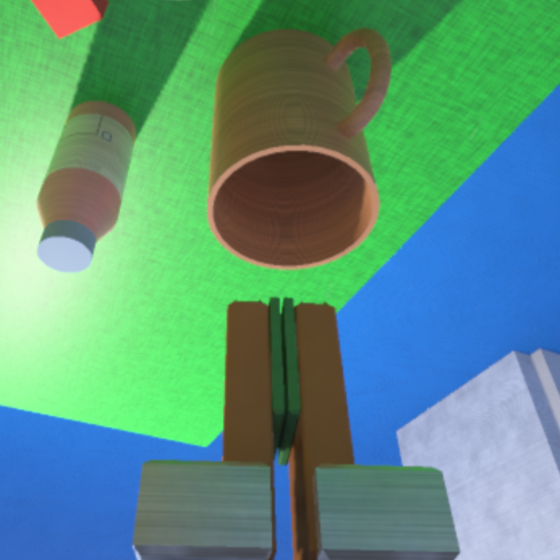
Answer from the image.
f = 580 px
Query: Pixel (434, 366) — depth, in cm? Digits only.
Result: 183.2
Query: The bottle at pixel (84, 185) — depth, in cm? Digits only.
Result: 32.0
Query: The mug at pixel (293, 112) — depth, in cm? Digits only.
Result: 28.3
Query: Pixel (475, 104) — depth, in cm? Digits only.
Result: 38.7
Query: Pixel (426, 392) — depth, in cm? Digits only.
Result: 195.3
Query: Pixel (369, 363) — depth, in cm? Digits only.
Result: 180.8
